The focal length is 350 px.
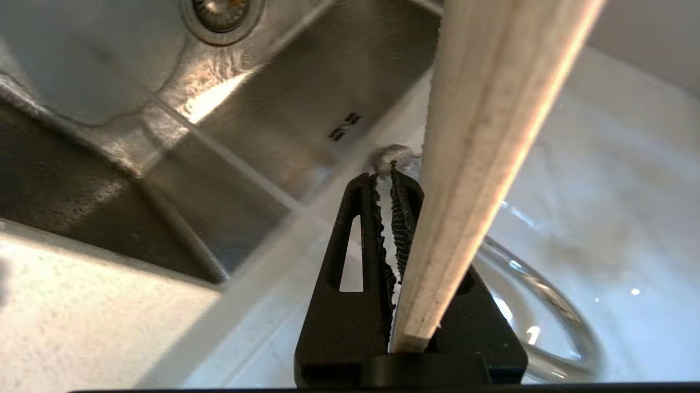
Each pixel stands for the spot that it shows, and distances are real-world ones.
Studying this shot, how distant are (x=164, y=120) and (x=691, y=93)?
79.8 centimetres

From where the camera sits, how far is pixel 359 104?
50.0 cm

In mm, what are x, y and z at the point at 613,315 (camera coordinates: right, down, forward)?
(352, 156, 457)

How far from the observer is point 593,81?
581 mm

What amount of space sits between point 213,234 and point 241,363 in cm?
18.1

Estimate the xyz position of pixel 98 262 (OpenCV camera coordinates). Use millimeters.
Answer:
(-174, 45, 241)

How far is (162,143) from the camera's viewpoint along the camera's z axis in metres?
0.483

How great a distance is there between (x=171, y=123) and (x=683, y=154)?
747 mm

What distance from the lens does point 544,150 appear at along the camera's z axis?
0.547m

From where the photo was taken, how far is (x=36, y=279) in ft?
0.693

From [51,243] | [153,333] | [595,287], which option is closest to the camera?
[51,243]

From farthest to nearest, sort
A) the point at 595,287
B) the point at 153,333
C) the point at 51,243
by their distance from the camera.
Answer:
the point at 595,287 → the point at 153,333 → the point at 51,243

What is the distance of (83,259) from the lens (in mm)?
230

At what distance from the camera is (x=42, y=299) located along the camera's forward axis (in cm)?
22.2

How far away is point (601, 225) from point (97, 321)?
2.001ft

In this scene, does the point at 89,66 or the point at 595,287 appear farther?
the point at 595,287

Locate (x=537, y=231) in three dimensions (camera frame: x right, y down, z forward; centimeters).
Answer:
(27.5, 4.9, 50.6)

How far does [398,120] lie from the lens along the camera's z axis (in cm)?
48.8

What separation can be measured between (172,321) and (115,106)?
0.260m

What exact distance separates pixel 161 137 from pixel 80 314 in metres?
0.287

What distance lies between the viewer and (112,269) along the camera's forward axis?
0.253m

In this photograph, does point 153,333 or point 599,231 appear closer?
point 153,333
